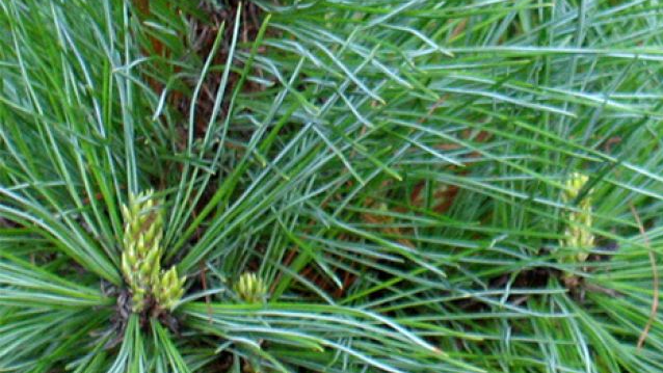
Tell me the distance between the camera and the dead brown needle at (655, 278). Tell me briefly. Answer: Roughly 24.7 inches.
